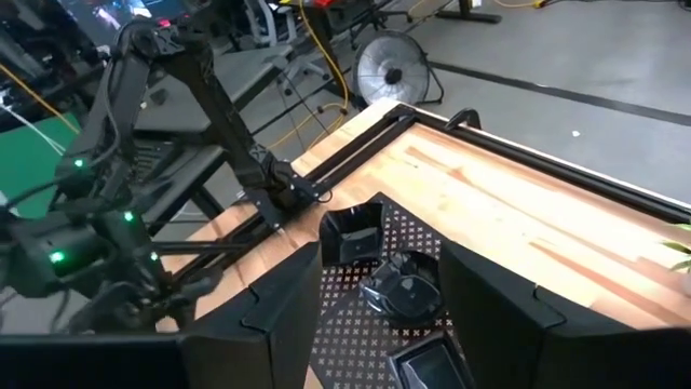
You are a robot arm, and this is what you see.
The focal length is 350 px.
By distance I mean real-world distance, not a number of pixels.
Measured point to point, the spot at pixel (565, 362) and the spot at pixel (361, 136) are 84.8 cm apart.
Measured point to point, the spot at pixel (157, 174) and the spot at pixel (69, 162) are 63.8 cm apart.
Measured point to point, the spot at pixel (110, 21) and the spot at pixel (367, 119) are 86.8 cm apart.
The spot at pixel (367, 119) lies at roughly 94.6 cm from the camera.
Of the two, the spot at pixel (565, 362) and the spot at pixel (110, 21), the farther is the spot at pixel (110, 21).
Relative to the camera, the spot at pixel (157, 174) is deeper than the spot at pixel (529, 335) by 92.6 cm.
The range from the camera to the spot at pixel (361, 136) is 88.4 cm.
